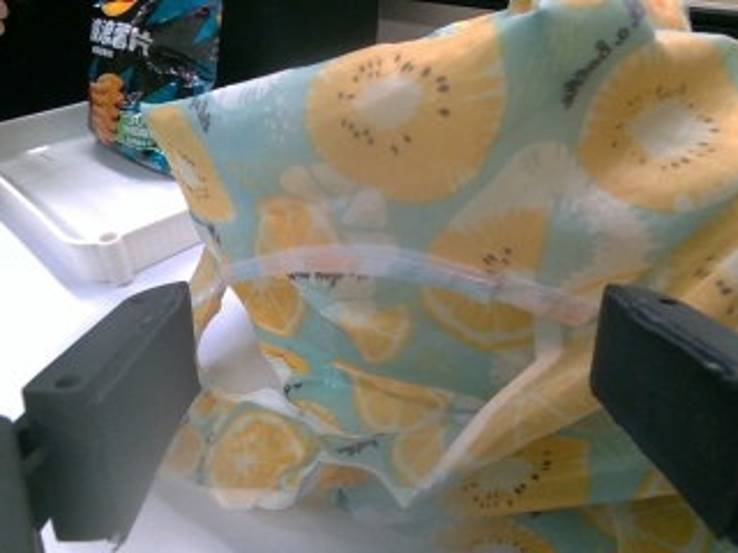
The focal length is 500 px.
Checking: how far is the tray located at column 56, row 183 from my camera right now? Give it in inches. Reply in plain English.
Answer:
18.9 inches.
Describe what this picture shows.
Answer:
A gripper's two dark jaws are in front of a teal fabric item with yellow and orange fruit on it, with a white tray and a shiny snack bag behind on a white surface.
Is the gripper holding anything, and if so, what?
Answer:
No clear grip; patterned fabric between the jaws
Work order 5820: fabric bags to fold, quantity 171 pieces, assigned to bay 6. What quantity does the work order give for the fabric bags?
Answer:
171 pieces
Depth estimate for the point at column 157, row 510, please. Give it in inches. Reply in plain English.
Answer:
It's 8.6 inches away.
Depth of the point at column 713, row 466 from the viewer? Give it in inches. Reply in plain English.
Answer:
Around 2.8 inches.
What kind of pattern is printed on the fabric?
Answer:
Yellow and orange fruit slices
